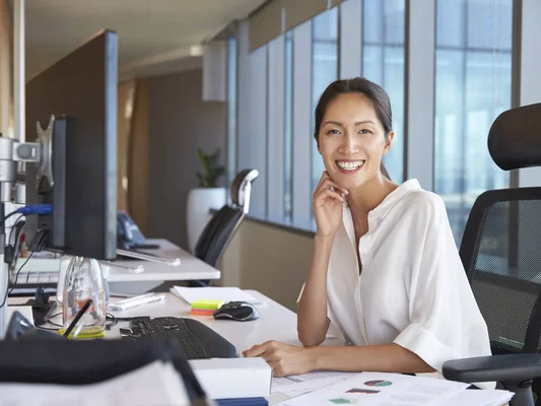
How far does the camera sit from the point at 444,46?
3.74 m

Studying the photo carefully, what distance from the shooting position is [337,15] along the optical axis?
509 centimetres

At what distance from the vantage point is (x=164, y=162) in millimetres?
11403

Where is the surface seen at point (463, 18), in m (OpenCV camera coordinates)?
(0.97, -0.93, 3.49)

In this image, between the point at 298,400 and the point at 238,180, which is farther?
the point at 238,180

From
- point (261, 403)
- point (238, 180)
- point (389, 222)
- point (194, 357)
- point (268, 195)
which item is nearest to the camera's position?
point (261, 403)

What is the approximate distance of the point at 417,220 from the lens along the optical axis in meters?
1.60

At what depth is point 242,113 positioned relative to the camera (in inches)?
315

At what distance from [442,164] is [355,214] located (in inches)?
82.4

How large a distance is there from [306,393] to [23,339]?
2.24ft

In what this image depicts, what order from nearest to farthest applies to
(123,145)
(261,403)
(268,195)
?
(261,403), (268,195), (123,145)

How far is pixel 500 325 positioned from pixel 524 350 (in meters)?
0.10

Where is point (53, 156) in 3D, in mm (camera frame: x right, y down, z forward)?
(-382, -81, 1233)

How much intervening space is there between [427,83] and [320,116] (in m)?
2.29

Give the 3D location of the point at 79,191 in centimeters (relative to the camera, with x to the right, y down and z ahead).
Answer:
(-33, -2, 120)

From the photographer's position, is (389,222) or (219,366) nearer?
(219,366)

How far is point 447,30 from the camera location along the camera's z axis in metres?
3.72

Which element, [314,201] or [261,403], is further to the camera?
[314,201]

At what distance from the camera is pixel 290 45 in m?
6.46

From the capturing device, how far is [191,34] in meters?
8.72

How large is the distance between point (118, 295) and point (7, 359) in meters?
1.81

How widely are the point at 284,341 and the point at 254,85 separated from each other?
608 cm

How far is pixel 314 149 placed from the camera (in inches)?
225
